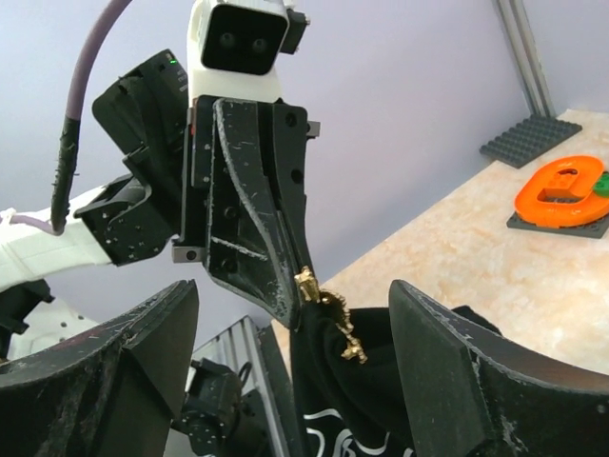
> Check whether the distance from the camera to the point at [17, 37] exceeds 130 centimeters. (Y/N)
N
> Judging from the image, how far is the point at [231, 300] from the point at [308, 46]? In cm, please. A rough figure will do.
~49 centimeters
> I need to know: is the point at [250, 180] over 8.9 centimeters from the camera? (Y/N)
Y
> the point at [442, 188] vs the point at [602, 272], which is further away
The point at [442, 188]
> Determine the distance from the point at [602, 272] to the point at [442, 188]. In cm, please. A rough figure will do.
~40 centimeters
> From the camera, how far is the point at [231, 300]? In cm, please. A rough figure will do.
~82 centimeters
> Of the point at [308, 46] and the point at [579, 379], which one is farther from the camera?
The point at [308, 46]
